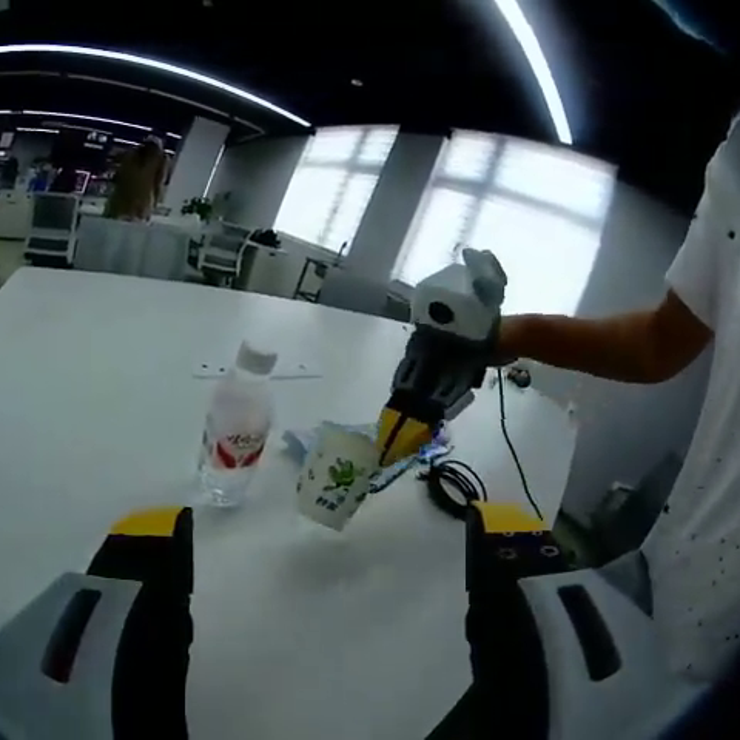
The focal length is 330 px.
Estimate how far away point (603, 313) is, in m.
1.714
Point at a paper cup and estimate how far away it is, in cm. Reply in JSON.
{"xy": [339, 469], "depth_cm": 25.0}
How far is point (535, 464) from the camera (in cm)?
69.4
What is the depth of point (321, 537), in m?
0.316
